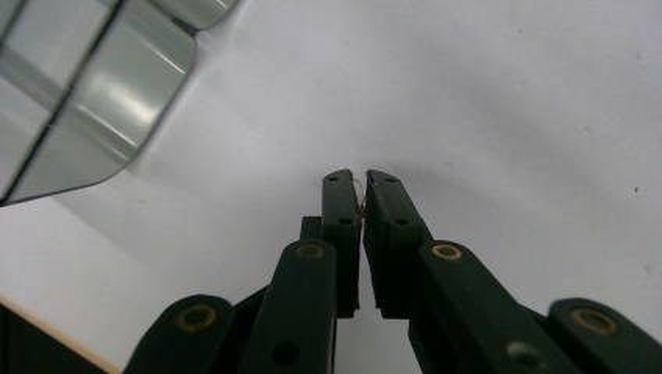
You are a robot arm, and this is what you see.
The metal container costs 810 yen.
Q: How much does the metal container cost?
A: 810 yen.
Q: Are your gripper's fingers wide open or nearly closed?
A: My gripper's fingers are nearly closed, with only a narrow gap between the tips.
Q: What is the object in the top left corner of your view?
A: It is a shiny, silver-coloured metal item that looks like a tray or container with rounded corners.
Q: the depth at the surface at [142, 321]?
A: 0.132 metres
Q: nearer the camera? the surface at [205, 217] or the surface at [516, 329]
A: The surface at [516, 329]
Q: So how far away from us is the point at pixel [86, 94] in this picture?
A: 0.118 metres
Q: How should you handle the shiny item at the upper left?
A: Grip its rim gently and keep it level.
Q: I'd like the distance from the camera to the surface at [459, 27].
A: 0.108 metres
